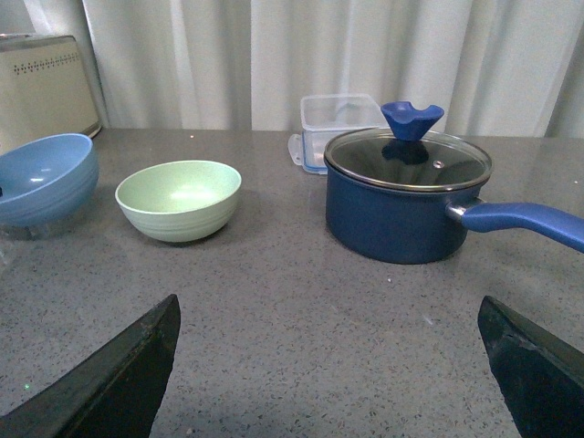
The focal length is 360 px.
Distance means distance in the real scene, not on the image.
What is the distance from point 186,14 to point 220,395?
2.067 ft

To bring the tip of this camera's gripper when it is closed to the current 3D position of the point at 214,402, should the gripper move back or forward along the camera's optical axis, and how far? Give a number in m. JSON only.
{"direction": "forward", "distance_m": 0.135}

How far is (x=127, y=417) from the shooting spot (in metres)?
0.07

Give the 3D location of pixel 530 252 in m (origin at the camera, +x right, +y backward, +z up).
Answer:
(0.248, -0.376, -0.030)

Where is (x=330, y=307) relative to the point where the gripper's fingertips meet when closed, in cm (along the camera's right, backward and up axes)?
(2.5, -20.7, -4.9)

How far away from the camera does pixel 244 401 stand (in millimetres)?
236

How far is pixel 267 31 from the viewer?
2.113 ft

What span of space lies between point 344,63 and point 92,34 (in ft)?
1.52

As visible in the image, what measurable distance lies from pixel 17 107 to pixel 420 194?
563 mm

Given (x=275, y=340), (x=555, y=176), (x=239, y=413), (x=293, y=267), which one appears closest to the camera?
(x=239, y=413)

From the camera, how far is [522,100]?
2.238 ft

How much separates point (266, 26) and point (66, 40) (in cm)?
34.9

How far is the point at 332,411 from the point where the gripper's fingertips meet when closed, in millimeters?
162

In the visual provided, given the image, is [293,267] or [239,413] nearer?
[239,413]

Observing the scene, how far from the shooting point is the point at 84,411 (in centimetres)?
6.1

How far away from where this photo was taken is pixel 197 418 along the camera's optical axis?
22.7 centimetres

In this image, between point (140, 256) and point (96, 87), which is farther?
point (96, 87)

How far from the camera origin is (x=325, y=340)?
10.93 inches

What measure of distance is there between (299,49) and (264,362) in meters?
0.59

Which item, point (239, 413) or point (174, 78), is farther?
point (174, 78)

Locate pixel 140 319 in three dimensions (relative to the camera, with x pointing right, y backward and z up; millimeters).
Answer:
(-36, -86, -23)

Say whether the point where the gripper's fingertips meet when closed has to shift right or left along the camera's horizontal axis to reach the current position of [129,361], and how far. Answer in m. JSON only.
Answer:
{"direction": "left", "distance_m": 0.041}

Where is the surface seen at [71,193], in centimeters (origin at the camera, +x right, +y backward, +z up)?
(-23.0, -37.6, 3.1)

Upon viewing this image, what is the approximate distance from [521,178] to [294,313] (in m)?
0.45

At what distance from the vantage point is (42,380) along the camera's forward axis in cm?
25.1

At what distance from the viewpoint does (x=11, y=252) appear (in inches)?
15.09

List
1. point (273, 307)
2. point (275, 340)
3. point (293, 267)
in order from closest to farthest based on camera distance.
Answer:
1. point (275, 340)
2. point (273, 307)
3. point (293, 267)
